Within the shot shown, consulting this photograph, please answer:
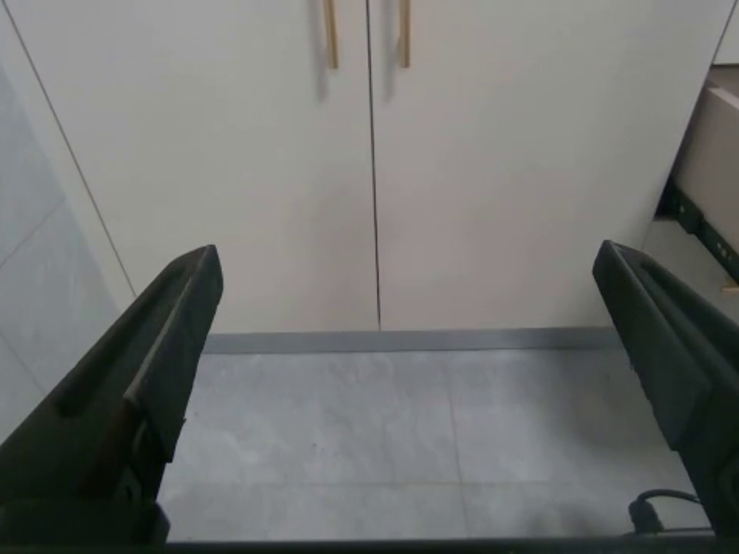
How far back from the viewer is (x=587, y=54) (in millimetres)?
586

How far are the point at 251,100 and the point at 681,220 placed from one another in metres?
0.600

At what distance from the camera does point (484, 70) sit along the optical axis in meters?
0.600

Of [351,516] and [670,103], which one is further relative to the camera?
[351,516]

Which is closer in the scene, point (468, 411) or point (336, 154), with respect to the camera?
point (336, 154)

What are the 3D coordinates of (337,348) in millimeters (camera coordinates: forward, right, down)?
(1004, -63, 145)

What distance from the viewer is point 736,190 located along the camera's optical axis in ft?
1.877

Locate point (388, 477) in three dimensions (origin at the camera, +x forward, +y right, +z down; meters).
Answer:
(0.798, 0.031, 0.325)

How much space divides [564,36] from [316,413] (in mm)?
699

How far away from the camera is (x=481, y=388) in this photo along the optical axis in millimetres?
927

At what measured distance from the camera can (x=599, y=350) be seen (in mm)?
980

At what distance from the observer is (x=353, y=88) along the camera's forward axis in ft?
2.024

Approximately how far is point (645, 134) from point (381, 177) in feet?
1.164

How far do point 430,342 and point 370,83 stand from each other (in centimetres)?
53.8

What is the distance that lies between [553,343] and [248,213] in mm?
642

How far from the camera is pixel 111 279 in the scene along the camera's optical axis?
800 millimetres

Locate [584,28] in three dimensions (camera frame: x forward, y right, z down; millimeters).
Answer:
(568, 247, -286)

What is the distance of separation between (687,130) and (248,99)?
582 mm

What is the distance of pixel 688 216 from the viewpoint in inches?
26.06

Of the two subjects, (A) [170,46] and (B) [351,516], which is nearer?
(A) [170,46]

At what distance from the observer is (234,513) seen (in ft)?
2.488

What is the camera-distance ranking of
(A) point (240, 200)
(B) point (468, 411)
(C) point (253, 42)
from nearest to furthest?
(C) point (253, 42) → (A) point (240, 200) → (B) point (468, 411)

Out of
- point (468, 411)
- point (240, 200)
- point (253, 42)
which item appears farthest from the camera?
point (468, 411)
